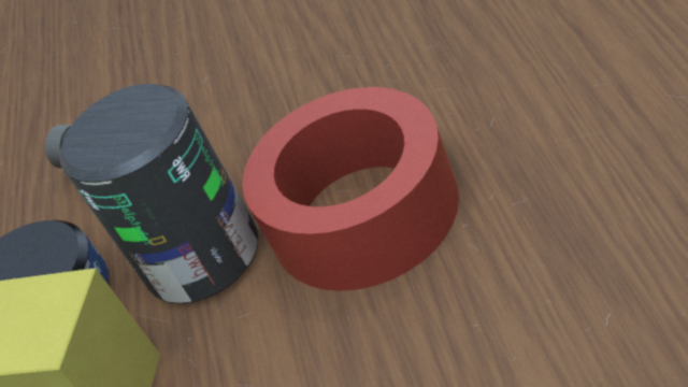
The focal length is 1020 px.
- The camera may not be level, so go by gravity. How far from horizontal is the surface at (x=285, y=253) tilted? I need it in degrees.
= 89
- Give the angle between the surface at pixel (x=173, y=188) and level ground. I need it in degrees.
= 90
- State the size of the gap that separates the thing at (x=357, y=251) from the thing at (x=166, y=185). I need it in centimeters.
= 0.8
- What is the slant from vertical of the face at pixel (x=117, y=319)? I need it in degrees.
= 0
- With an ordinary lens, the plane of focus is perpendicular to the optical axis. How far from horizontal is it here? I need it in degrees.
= 48
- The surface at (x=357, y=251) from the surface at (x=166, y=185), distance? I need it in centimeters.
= 10.5
